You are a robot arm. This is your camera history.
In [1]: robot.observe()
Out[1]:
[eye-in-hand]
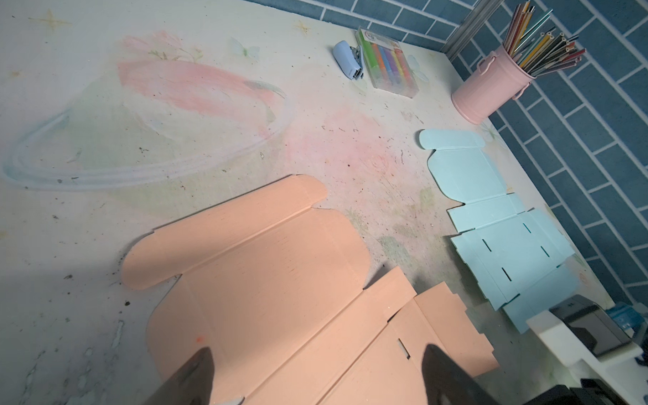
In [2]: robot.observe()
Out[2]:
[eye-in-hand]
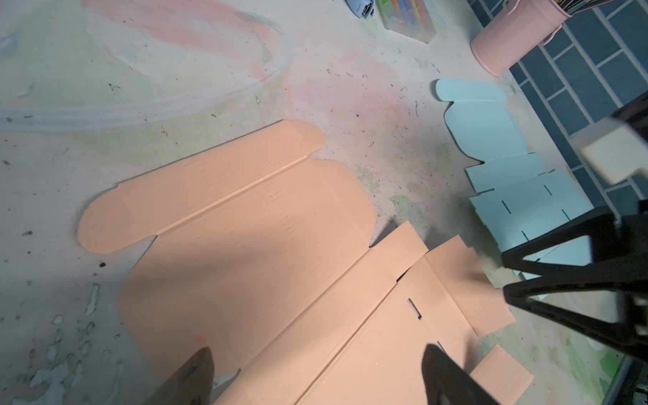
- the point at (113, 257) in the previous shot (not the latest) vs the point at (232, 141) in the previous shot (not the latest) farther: the point at (232, 141) in the previous shot (not the latest)
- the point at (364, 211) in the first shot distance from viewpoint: 12.2 inches
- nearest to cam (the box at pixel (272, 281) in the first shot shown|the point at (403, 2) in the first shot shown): the box at pixel (272, 281) in the first shot shown
